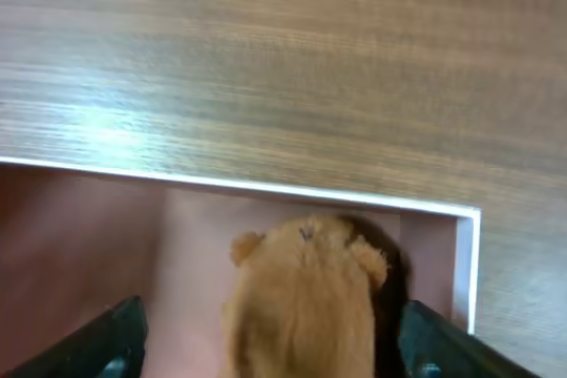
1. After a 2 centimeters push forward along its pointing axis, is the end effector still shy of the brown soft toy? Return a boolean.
true
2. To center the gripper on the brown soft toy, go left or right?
right
